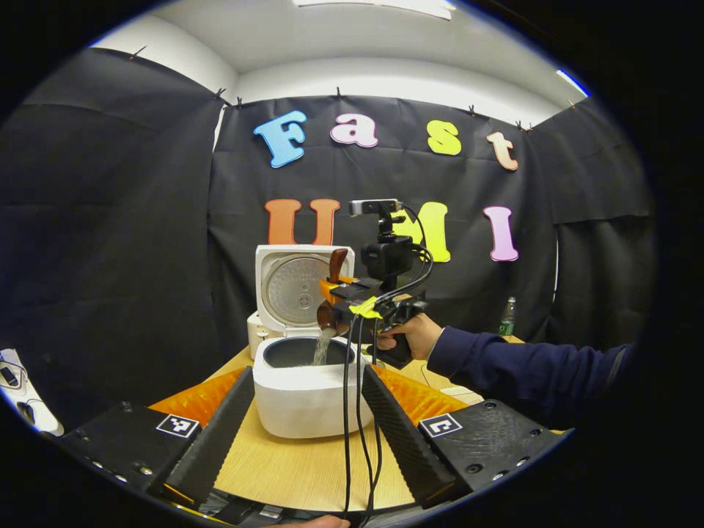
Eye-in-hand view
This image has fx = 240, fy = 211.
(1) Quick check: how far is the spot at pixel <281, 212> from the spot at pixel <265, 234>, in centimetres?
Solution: around 13.4cm
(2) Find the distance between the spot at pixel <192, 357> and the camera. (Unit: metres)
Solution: around 0.765m
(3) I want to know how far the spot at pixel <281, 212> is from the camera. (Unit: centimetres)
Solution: around 97.5cm
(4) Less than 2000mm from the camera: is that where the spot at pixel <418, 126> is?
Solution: yep
